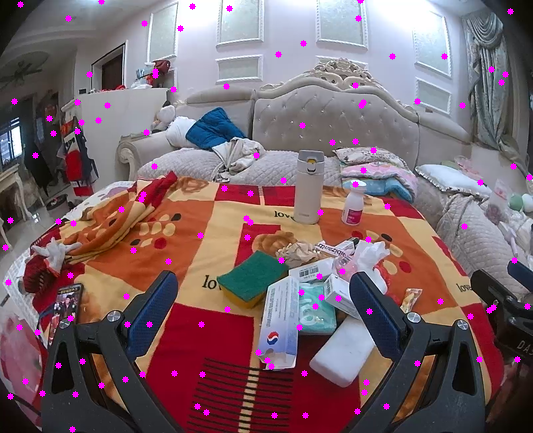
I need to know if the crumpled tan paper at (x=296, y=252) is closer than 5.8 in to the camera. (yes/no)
No.

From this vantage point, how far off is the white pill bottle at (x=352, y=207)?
18.0 in from the camera.

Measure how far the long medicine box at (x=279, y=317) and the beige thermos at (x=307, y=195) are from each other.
I get 11.3 in.

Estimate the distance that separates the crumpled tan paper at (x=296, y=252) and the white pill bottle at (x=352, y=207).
Estimated: 9.1 in.

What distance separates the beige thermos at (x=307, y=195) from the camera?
That's 17.6 in.

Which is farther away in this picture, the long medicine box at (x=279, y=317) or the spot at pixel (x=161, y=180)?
That would be the spot at pixel (x=161, y=180).

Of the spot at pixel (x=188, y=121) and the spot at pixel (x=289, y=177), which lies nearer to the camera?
The spot at pixel (x=289, y=177).

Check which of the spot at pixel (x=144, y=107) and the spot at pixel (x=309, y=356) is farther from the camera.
The spot at pixel (x=144, y=107), by depth.

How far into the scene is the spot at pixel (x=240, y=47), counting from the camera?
58.2 in or so.

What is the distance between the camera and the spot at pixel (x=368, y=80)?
51.9 in.

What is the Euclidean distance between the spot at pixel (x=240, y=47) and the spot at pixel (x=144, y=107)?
Estimated: 42.6 in.

